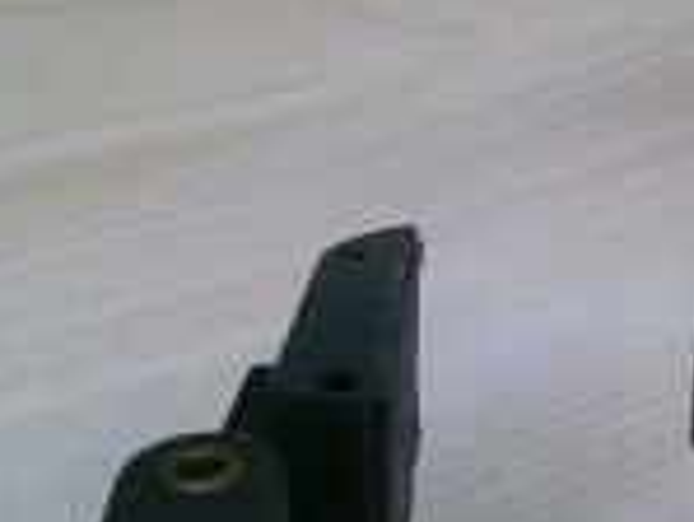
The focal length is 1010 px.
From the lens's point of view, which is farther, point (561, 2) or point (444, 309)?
point (561, 2)

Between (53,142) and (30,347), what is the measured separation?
1.42 inches

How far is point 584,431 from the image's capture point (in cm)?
13.8

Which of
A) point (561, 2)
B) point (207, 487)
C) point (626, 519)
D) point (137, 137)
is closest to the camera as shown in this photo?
point (207, 487)

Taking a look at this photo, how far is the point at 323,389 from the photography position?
0.082 m

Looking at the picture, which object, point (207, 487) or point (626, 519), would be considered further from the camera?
point (626, 519)

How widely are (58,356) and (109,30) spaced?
62 millimetres

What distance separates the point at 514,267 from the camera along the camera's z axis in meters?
0.155

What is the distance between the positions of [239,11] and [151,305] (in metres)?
0.061

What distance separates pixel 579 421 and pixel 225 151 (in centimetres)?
6.9

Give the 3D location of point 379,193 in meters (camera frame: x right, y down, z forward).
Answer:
(0.006, -0.010, 0.161)

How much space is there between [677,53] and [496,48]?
1.40 inches

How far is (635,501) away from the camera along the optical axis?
133 millimetres

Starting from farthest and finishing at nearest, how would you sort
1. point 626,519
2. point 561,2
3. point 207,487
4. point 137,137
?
point 561,2, point 137,137, point 626,519, point 207,487

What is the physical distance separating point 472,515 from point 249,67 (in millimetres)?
85

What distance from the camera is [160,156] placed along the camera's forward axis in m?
0.162

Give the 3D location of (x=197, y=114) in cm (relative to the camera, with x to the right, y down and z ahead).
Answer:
(-2.3, -2.3, 16.7)

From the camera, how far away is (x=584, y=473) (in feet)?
0.442

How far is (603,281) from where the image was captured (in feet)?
0.506

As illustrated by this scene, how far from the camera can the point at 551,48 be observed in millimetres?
183

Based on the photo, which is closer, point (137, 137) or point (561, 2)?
point (137, 137)

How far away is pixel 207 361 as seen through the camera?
14.2 centimetres

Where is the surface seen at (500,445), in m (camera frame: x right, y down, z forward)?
(0.021, 0.025, 0.136)
